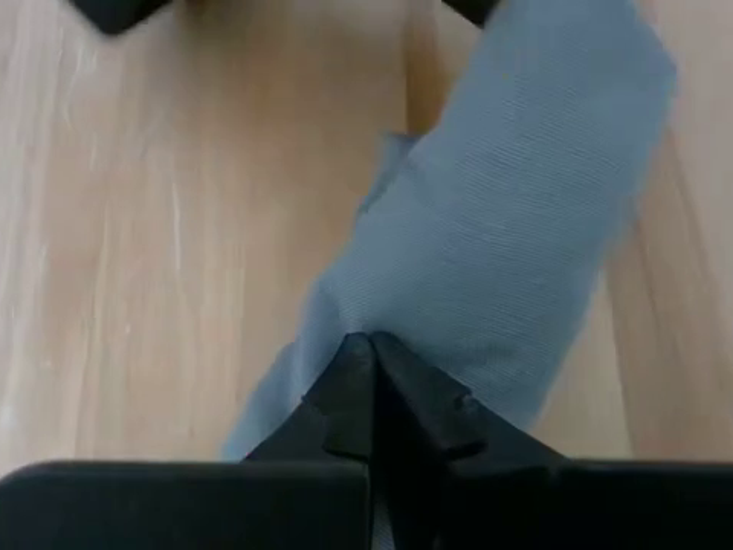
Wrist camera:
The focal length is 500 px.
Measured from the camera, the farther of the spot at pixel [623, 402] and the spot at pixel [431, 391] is the spot at pixel [623, 402].
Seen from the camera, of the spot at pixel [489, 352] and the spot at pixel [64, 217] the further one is the spot at pixel [64, 217].
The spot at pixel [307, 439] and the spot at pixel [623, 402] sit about 90 millimetres from each other.
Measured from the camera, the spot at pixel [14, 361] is 134 millimetres away.
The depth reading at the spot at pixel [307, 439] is 62 millimetres.
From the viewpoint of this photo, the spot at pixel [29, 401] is 131 millimetres away.
